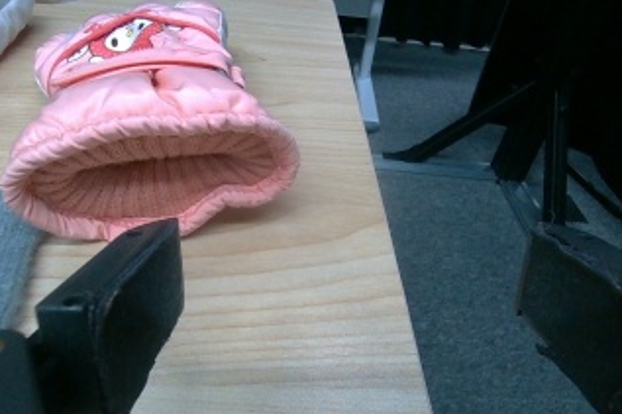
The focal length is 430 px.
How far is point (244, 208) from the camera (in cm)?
18.5
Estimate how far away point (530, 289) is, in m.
0.09
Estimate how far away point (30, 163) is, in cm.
12.7
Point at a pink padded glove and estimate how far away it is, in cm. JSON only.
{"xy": [154, 144], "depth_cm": 14.2}
